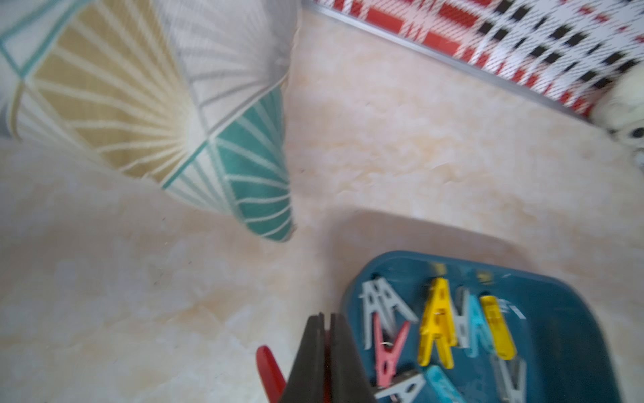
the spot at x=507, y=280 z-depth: 22.9 cm
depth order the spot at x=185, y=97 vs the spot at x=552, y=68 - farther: the spot at x=552, y=68
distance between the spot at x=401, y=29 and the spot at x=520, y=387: 51.4 cm
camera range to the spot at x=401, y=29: 42.2 cm
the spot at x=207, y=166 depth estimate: 12.3 cm
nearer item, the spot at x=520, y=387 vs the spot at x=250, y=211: the spot at x=250, y=211
